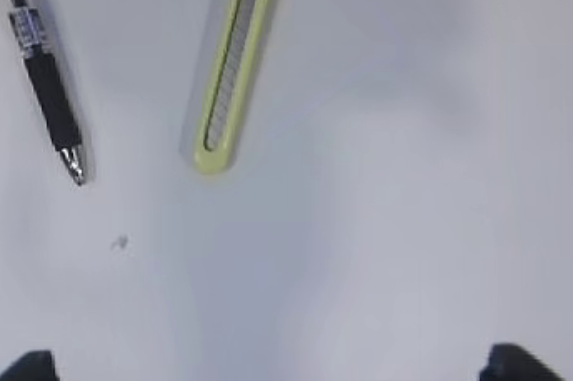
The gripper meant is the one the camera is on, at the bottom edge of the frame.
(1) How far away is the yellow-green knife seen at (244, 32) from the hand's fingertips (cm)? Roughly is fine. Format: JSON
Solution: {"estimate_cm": 21}
